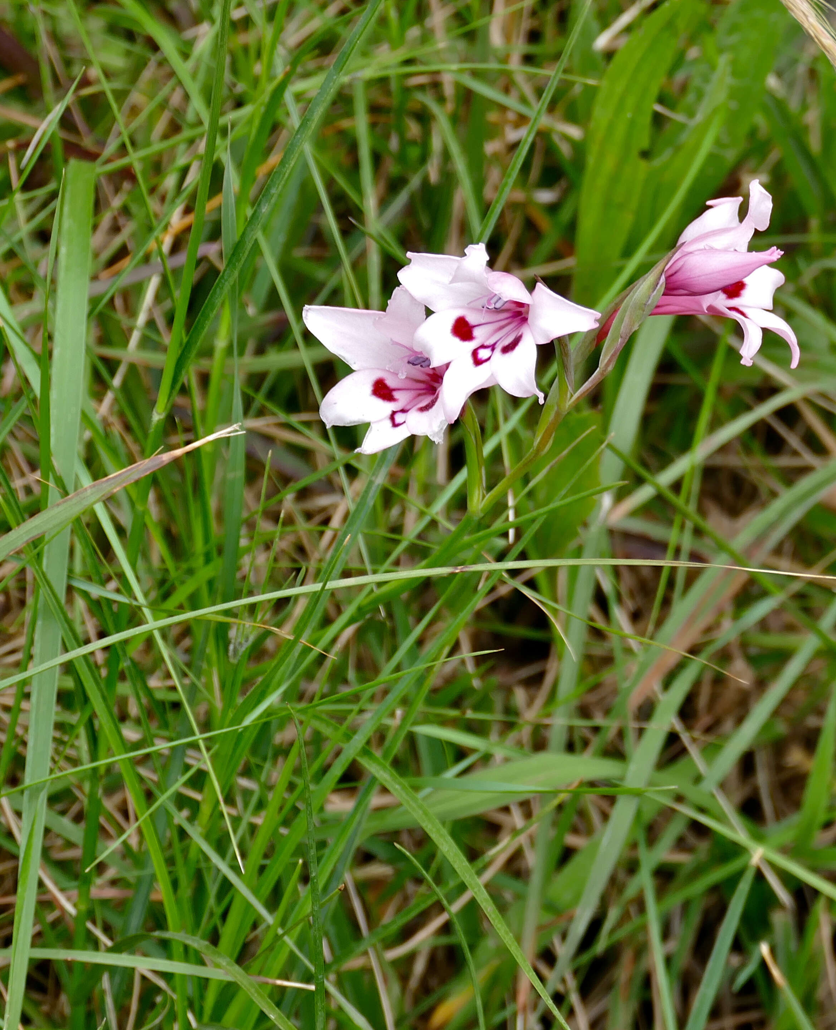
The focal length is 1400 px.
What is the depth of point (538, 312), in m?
0.284
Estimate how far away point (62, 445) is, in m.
0.338
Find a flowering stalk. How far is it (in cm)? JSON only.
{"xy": [540, 439], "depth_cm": 31.0}
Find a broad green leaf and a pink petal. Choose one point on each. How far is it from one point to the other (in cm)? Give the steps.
Broad green leaf: at (493, 797), depth ≈ 38.3 cm
Pink petal: at (712, 269), depth ≈ 29.3 cm
Offset in the image plane ≈ 13.5 cm
Depth offset = 38.3 - 29.3 = 9.0 cm
Distance = sqrt(offset in the image plane^2 + depth offset^2) = sqrt(13.5^2 + 9.0^2) = 16.2 cm
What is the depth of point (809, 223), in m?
0.529
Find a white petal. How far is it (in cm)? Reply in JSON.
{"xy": [352, 336], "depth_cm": 31.6}
